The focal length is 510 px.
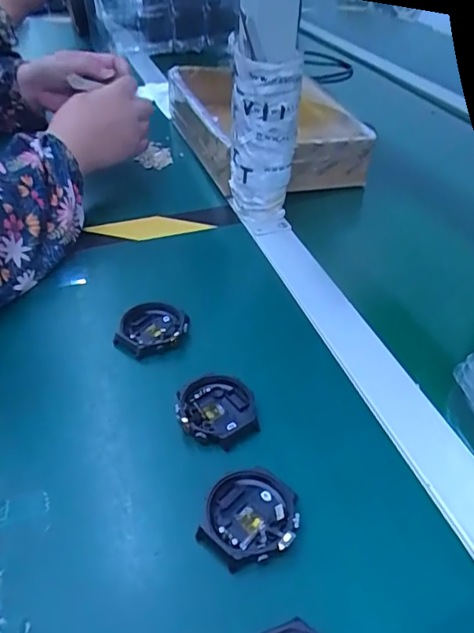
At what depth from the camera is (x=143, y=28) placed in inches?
39.13

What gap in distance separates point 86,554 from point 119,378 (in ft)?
0.404

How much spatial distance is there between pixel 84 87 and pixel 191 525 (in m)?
0.434

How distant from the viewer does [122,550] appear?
26.6cm

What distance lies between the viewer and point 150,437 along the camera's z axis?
321 millimetres

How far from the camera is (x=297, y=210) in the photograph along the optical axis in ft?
1.886

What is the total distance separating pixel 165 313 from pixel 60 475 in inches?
5.83

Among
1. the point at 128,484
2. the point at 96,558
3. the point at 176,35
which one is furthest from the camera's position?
the point at 176,35

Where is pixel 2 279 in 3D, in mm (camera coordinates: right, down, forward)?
(-185, -29, 400)

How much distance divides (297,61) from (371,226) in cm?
27.8

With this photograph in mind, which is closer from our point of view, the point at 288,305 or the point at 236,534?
the point at 236,534

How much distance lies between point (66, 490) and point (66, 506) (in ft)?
0.034

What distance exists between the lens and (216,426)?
1.058ft

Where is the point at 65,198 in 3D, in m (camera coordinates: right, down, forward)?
(-0.156, -0.108, 0.461)

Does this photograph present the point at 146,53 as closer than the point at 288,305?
No

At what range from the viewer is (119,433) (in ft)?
1.059

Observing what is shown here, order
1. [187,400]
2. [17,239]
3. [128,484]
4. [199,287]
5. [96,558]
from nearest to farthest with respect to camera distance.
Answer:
[96,558]
[128,484]
[187,400]
[17,239]
[199,287]

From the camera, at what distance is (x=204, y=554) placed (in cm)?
26.5

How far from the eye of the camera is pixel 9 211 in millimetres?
416

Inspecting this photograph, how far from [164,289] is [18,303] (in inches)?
5.20

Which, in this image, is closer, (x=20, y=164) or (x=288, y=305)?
(x=20, y=164)

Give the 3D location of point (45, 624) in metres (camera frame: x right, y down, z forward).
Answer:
(-0.090, 0.146, 0.239)

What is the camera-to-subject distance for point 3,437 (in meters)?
0.315
